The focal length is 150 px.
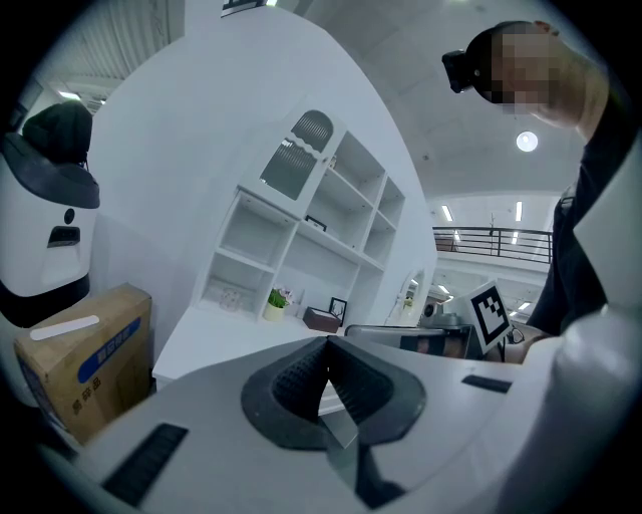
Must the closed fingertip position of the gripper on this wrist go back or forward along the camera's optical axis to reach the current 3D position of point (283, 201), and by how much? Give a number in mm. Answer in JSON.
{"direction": "forward", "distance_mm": 492}

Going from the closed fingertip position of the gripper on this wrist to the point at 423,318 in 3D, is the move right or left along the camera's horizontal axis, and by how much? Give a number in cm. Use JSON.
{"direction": "right", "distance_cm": 14.0}

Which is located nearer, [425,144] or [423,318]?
[423,318]

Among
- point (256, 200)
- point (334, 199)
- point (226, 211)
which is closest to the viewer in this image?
point (226, 211)

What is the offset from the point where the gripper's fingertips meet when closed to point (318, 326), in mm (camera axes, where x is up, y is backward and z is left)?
(-353, -731, 28)

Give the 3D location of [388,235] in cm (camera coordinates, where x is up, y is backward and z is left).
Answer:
(16.5, -106.3, -49.5)

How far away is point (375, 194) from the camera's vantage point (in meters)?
0.93

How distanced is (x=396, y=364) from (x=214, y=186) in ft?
3.07

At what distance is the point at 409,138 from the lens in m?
3.48

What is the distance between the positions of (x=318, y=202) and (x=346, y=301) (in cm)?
76.9

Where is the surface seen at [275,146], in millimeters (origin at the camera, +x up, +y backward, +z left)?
(481, -550, 200)

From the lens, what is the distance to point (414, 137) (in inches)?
133.80

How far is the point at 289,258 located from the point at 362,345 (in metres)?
0.85

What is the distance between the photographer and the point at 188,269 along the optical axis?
61.3 cm

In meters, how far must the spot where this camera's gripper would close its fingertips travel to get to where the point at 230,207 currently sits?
0.59

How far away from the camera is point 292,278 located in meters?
0.93

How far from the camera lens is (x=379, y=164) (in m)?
0.89

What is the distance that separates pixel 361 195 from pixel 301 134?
0.46 m

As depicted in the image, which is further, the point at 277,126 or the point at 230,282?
the point at 230,282

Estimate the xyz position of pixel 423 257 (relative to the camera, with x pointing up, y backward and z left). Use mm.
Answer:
(1, -1837, -1388)

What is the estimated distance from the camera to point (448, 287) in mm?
4254

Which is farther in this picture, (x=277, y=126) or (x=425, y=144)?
(x=425, y=144)

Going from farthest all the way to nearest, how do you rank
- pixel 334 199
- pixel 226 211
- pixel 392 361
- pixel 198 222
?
pixel 334 199, pixel 198 222, pixel 226 211, pixel 392 361

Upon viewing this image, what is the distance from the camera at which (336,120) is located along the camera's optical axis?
676mm

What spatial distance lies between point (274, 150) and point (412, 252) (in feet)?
5.68

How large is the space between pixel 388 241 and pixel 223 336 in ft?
3.61

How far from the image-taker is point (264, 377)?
0.175ft
